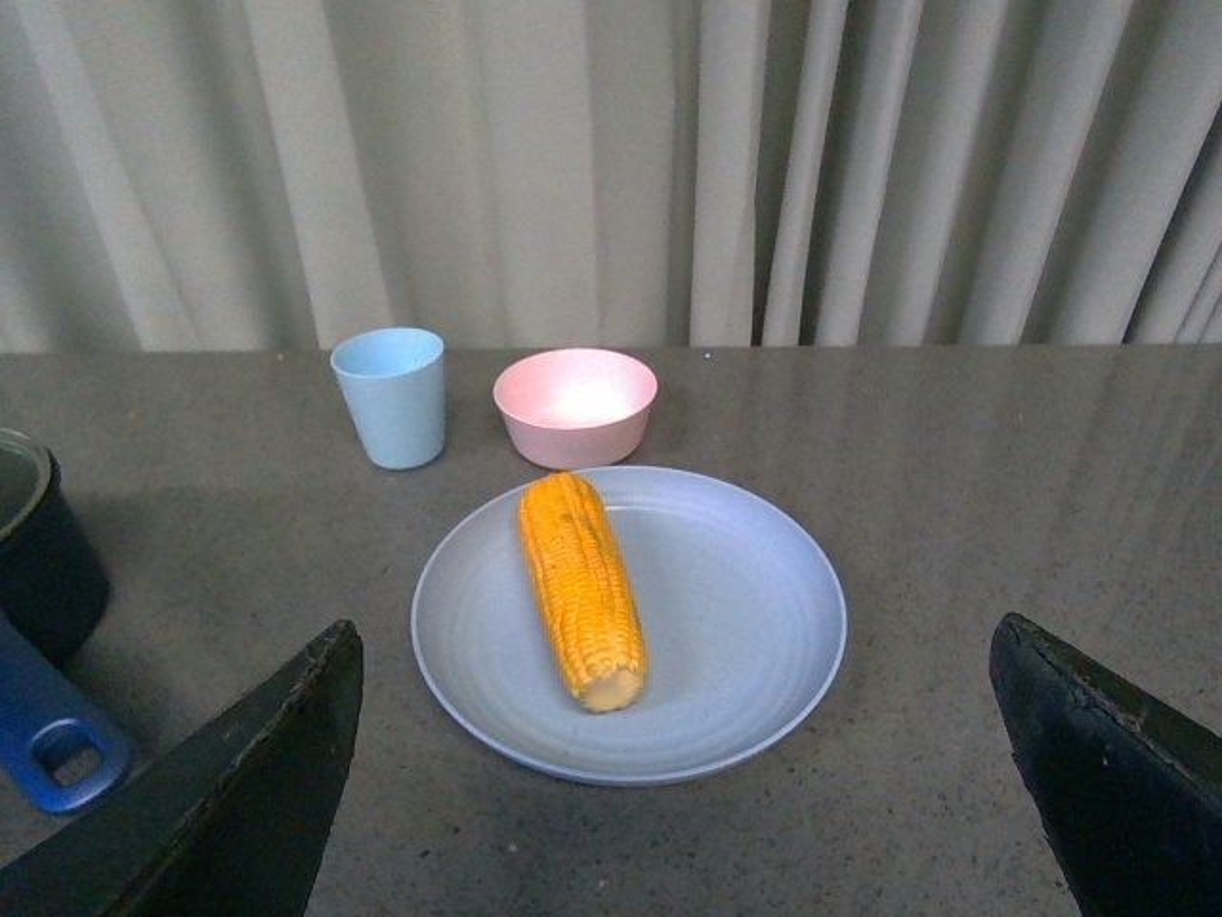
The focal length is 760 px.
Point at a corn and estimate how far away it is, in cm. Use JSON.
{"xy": [579, 577], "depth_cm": 37.5}
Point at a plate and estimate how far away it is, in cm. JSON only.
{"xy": [739, 600], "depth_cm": 42.0}
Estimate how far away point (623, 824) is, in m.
0.319
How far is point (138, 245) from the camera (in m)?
0.658
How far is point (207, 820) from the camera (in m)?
0.066
